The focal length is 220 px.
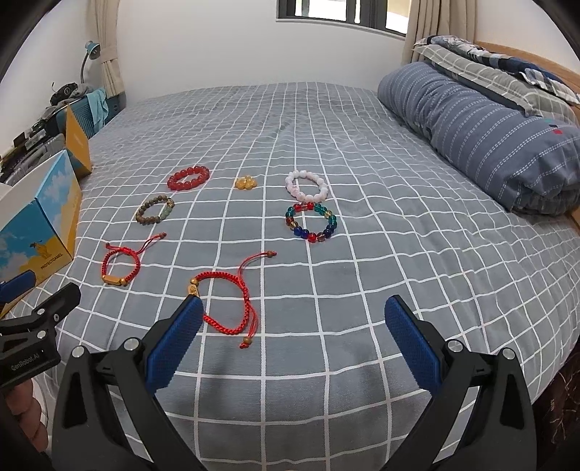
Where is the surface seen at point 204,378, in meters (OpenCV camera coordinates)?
(-0.069, 0.109, 0.134)

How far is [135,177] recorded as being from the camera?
361mm

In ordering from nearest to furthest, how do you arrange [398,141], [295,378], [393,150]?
[295,378], [393,150], [398,141]

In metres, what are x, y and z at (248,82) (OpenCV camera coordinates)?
(-0.251, -0.812, 0.957)

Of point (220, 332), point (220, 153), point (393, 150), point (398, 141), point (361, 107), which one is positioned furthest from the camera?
point (361, 107)

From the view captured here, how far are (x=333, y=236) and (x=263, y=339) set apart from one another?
0.465 ft

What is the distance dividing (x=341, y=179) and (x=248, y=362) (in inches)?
11.87

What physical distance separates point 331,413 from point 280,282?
0.128 metres

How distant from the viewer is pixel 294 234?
0.255 metres

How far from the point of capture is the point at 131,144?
55.0cm

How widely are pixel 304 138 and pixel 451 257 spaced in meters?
0.431

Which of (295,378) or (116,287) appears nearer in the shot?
(295,378)

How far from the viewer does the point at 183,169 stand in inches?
15.16

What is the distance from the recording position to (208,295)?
7.50 inches

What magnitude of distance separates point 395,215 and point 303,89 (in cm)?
87.9

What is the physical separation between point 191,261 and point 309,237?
0.434 ft

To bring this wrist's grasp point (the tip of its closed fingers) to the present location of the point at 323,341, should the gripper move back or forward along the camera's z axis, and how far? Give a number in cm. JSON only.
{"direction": "forward", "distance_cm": 4.0}

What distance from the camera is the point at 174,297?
185 mm

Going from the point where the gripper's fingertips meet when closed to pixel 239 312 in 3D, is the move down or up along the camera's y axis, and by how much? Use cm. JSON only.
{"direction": "down", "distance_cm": 2.9}

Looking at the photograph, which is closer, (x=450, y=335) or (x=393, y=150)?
(x=450, y=335)

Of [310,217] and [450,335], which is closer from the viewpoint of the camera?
[450,335]

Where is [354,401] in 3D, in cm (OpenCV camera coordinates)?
(4.4, 12.4, 13.0)

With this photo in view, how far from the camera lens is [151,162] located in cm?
41.7

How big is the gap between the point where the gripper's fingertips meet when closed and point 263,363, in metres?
0.069

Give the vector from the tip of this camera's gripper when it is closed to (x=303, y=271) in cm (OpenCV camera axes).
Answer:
(0.7, -0.1, 9.1)

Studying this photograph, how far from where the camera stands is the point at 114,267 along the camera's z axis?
0.206 m

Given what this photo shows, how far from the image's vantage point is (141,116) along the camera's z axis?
78.6 cm
